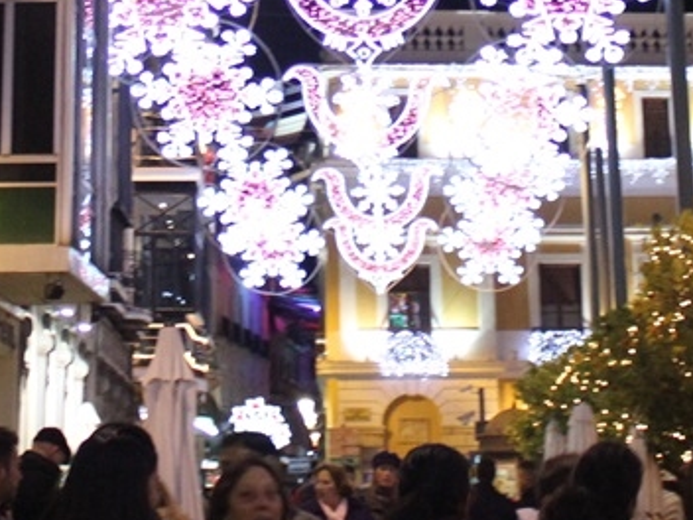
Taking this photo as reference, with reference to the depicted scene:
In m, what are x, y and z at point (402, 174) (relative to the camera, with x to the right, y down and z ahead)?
(1.31, -2.02, 44.80)

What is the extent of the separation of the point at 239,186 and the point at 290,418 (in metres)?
18.3

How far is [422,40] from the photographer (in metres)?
45.2

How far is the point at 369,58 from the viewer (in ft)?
59.1

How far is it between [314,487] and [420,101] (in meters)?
11.7

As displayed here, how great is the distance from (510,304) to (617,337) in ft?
72.7

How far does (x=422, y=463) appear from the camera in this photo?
18.6 ft

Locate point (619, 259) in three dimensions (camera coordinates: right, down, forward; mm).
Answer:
(4160, -22, 29333)

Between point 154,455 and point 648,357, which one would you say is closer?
point 154,455

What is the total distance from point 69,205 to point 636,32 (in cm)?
3065

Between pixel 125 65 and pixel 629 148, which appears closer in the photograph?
pixel 125 65

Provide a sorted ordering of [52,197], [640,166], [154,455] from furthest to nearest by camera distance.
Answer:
1. [640,166]
2. [52,197]
3. [154,455]

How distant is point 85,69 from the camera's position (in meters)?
18.1

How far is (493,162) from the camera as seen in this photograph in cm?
2509

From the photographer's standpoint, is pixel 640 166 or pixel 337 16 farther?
pixel 640 166

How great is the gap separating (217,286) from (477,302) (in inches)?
256

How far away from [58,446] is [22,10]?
29.0ft

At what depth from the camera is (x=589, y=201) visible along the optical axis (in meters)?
32.0

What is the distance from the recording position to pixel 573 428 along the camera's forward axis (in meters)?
24.3

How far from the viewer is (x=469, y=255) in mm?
29206

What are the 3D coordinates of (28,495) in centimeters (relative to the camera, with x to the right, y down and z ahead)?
(-125, 93, 749)

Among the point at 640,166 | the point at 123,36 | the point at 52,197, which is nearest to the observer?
the point at 52,197

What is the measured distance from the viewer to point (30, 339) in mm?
20428
